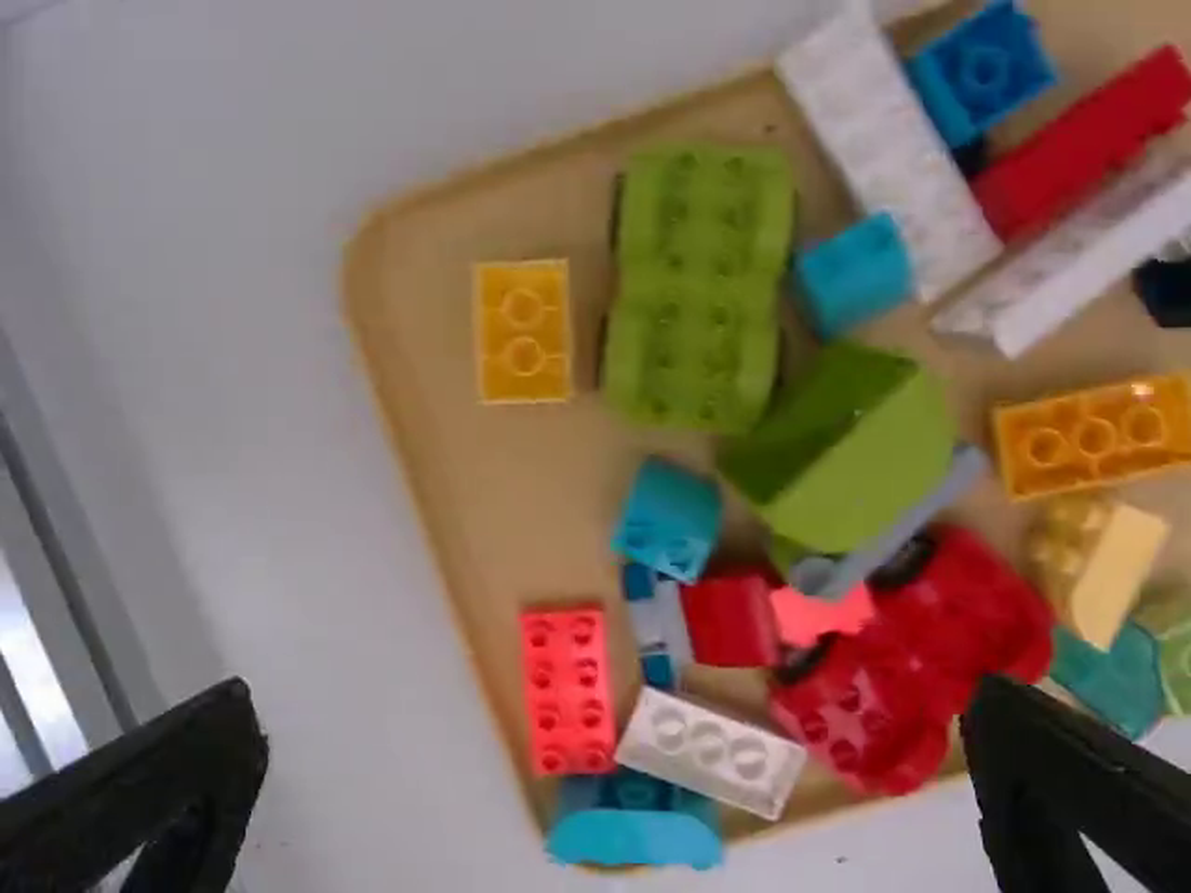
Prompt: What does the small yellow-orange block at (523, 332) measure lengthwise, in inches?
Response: 1.9 in

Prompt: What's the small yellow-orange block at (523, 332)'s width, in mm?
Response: 32 mm

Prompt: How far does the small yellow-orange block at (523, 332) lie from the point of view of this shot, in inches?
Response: 9.7 in

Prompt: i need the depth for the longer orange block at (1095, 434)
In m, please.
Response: 0.241 m

